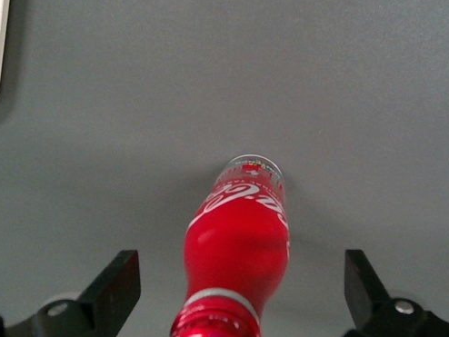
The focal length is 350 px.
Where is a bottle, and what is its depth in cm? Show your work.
Location: (236, 236)
Edges: (184, 249), (285, 268)
Size in pixels = √((285 - 184)² + (268 - 249)²) = 103 px
Physical size ≈ 4.6 cm
Depth = focal length · physical size / size in pixels = 350 · 4.6 / 103 = 15.6 cm
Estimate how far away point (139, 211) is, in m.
0.283
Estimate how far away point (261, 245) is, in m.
0.150
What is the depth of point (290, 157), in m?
0.276
